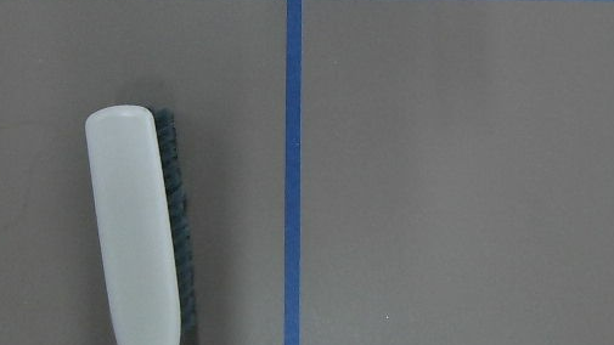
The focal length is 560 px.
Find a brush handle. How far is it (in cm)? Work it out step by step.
Position in the image: (129, 196)
Edges: (105, 273), (174, 264)
Size in the image = √((174 − 105)² + (273 − 264)²) = 70 px
Actual size ≈ 3.8 cm
Distance = focal length × actual size ÷ size in the image = 560 × 3.8 ÷ 70 = 30.4 cm
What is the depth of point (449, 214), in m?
0.37
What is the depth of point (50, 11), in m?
0.37
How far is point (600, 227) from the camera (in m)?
0.38
